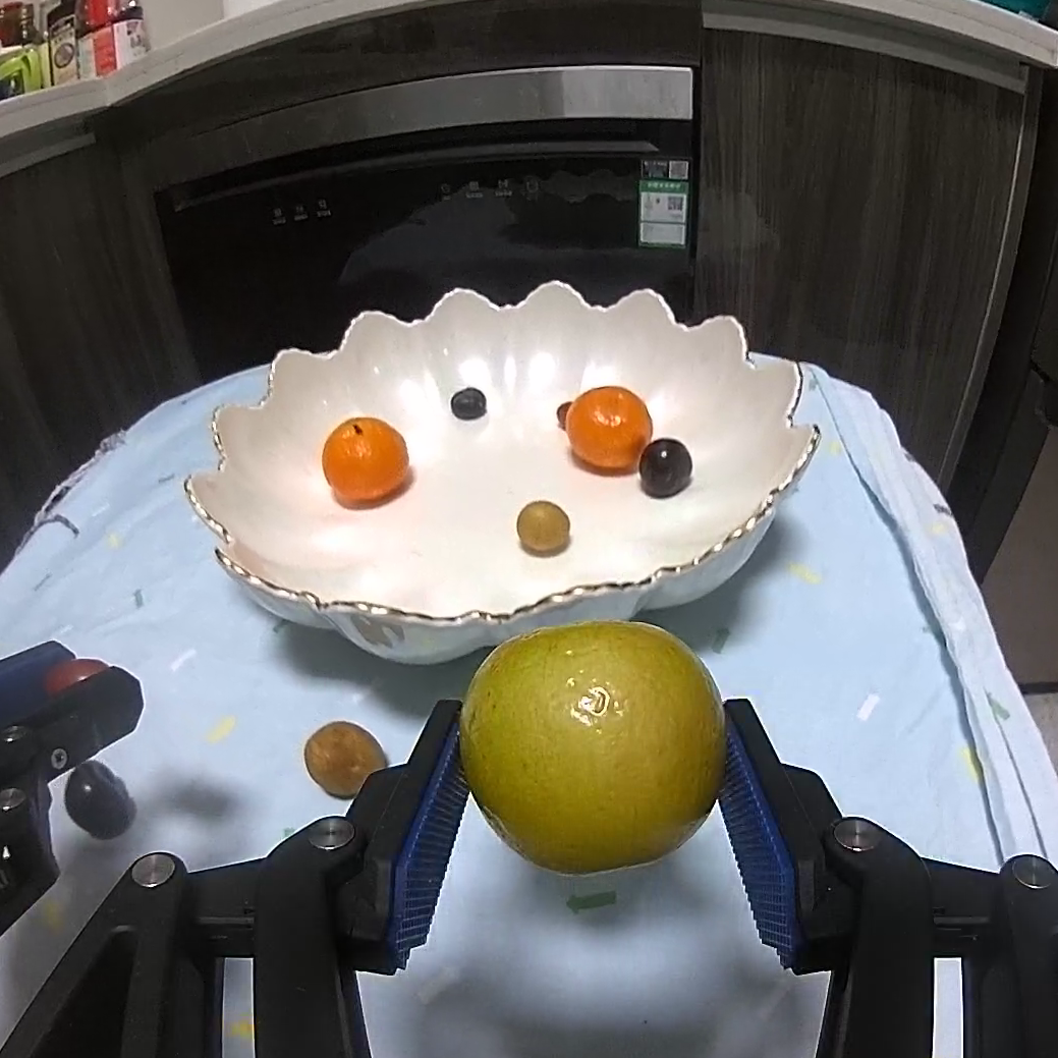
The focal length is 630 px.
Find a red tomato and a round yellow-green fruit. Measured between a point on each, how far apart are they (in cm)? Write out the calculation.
Red tomato: pixel (81, 668), depth: about 12.7 cm
Round yellow-green fruit: pixel (591, 732), depth: about 8.9 cm
Offset across the image: about 13.9 cm
Depth offset = 12.7 - 8.9 = 3.8 cm
Straight-line distance = sqrt(offset across the image^2 + depth offset^2) = sqrt(13.9^2 + 3.8^2) = 14.4 cm
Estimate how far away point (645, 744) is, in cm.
8.9
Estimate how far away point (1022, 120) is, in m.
0.39
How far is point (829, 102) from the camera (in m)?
0.42
